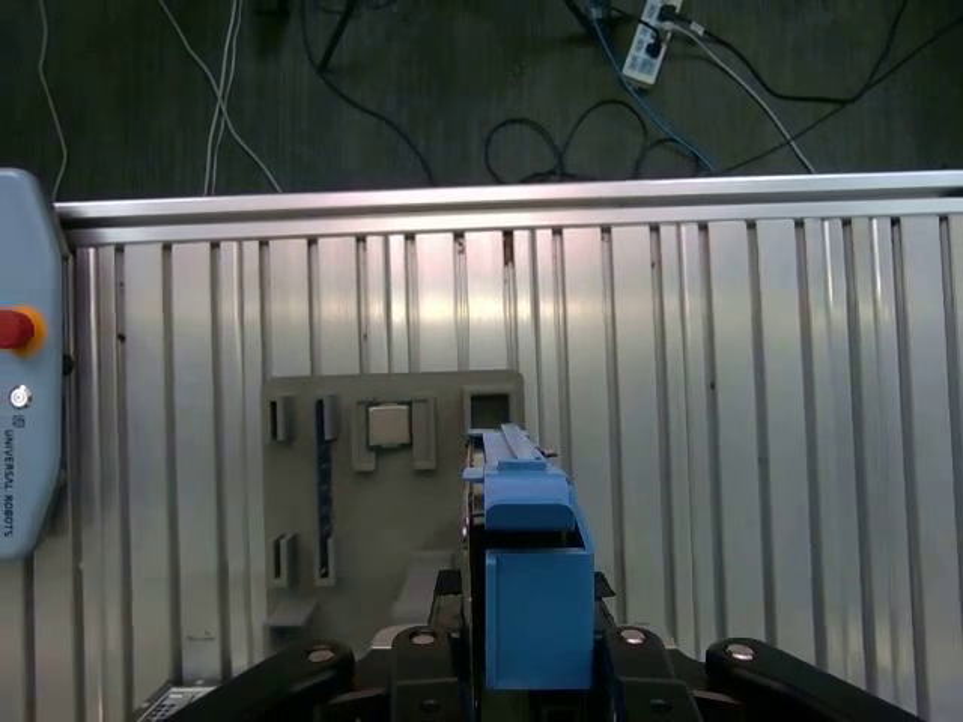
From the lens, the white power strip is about 1.332 meters away.
